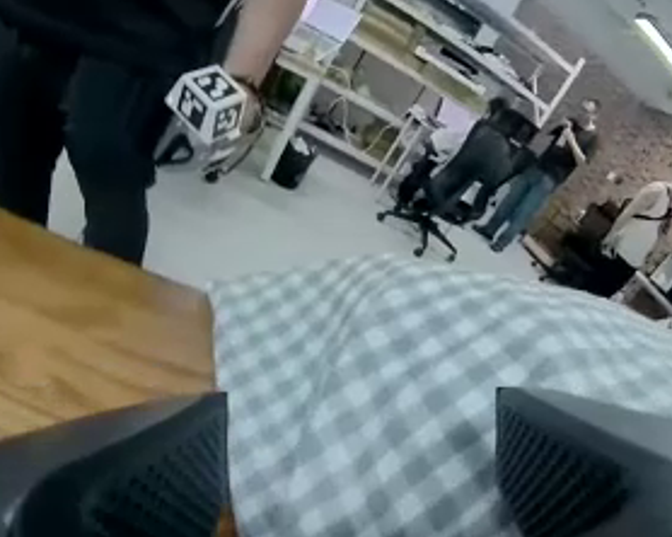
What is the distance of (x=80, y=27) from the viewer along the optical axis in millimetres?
397

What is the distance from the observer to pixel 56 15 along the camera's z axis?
0.38 m

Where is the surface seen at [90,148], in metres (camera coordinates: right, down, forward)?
(-0.396, -0.182, 0.508)

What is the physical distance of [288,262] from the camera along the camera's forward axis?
158.0 centimetres

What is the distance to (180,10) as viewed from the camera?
0.43 meters

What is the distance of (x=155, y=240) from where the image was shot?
1.24 m

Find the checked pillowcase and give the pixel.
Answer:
[383, 388]

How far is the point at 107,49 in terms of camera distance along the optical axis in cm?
42.4

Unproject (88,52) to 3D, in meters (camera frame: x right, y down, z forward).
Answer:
(-0.367, -0.303, 0.423)

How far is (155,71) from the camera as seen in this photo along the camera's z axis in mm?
465

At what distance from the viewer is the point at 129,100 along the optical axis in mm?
471
